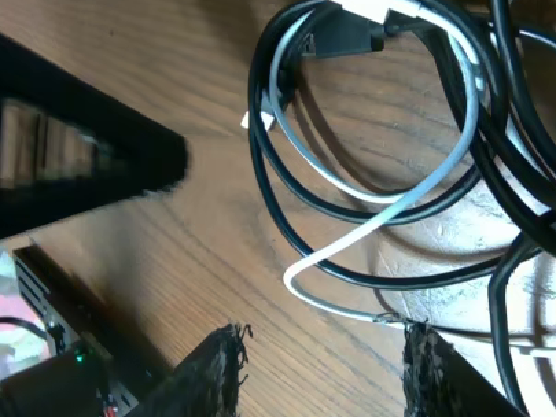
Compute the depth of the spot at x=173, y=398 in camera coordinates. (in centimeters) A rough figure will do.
approx. 7 cm

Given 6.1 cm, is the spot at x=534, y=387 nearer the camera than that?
no

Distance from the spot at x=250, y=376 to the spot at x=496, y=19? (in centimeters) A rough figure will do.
approx. 22 cm

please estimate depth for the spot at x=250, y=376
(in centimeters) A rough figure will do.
approx. 26 cm

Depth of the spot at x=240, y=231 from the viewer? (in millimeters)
approx. 236 mm

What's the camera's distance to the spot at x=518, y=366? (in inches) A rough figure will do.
approx. 6 in

